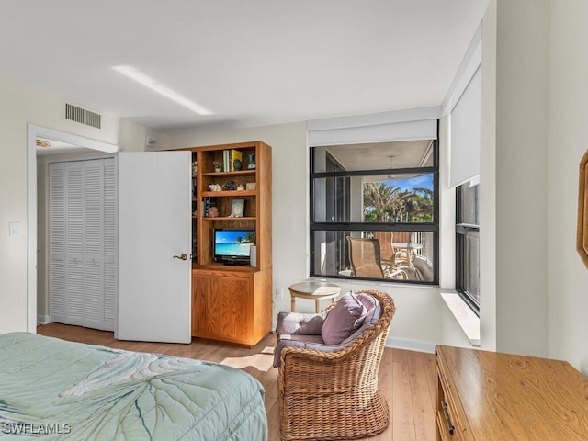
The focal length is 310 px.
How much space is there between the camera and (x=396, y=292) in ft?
10.8

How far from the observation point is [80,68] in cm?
233

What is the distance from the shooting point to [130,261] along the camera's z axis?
3.48 metres

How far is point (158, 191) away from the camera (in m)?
3.44

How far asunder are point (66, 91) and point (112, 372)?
8.38ft

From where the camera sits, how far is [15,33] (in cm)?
190

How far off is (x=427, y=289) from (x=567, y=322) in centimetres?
195

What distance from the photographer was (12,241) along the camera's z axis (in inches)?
100

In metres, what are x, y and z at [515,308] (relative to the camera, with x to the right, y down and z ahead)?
(1.06, 0.42, 1.49)

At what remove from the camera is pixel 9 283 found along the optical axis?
2527 millimetres

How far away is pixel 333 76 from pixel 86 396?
8.16 ft

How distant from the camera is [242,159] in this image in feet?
12.3

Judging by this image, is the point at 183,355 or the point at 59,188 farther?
the point at 59,188

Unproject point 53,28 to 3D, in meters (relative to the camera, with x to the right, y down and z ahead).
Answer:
(-1.42, -1.14, 1.85)

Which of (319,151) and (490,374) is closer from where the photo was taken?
(490,374)

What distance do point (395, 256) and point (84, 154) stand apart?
4101 mm

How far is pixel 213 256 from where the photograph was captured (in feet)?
12.6

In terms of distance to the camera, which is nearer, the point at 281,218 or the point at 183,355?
the point at 183,355

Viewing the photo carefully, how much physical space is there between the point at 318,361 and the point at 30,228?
265 cm

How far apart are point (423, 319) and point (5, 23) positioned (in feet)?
12.9

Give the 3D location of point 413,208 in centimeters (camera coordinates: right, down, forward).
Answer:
(128, -13, 333)

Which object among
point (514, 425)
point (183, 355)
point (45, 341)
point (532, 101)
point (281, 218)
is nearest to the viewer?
point (514, 425)

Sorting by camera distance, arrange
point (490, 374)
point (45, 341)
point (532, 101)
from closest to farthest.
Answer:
point (490, 374) < point (532, 101) < point (45, 341)
